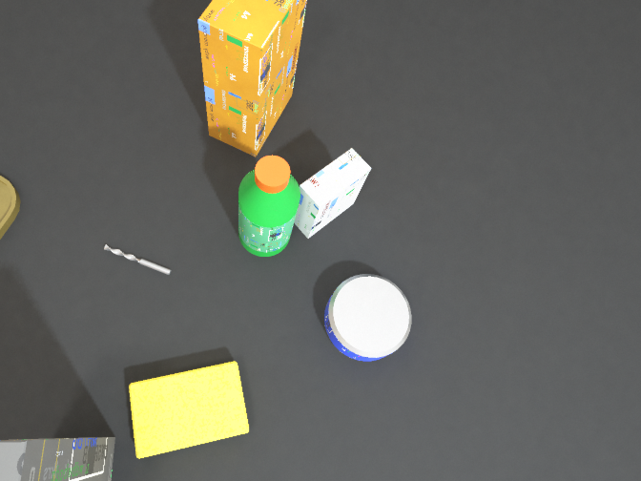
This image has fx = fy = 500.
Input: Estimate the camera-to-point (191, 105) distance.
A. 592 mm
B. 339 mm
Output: A.
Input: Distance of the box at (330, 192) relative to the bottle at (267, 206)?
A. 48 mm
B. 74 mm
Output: B.
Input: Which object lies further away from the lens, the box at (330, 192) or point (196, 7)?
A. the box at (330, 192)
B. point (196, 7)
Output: B.
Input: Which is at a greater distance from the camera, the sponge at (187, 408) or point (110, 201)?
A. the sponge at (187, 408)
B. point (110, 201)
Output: B.
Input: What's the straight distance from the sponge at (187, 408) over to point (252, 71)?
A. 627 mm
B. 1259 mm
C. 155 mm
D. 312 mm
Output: D.
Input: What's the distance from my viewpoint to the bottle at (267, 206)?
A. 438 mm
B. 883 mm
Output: A.
